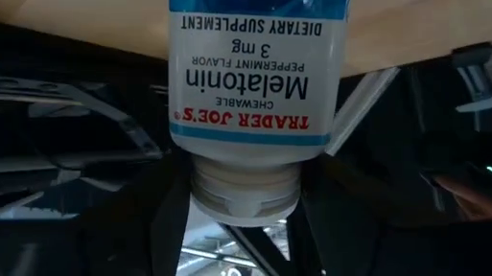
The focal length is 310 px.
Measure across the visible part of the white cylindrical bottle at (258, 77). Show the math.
Actual size ~ 4.6 cm
Opposite edges: (170, 77), (339, 78)
Apparent size = sqrt((339 - 170)**2 + (78 - 77)**2) = 169 px
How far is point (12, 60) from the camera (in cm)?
14.8
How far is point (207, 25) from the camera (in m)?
0.079
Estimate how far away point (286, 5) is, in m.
0.076
